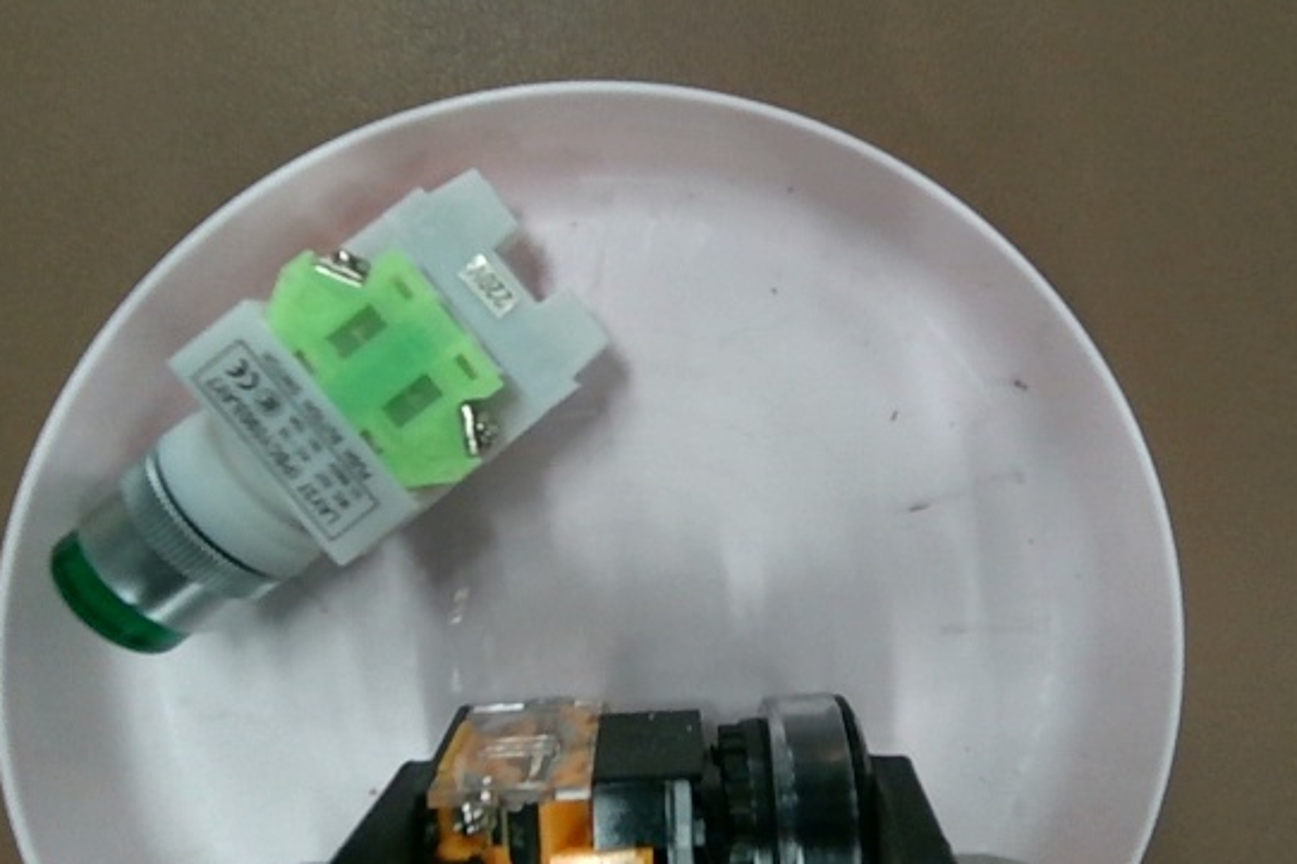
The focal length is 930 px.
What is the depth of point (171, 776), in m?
0.154
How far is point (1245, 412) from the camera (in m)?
0.168
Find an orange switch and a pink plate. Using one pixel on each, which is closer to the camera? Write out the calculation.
Orange switch: at (597, 850), depth ≈ 12.8 cm
Pink plate: at (903, 463), depth ≈ 16.2 cm
Compare the depths: 12.8 < 16.2
Closer: orange switch
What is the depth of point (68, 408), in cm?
13.2
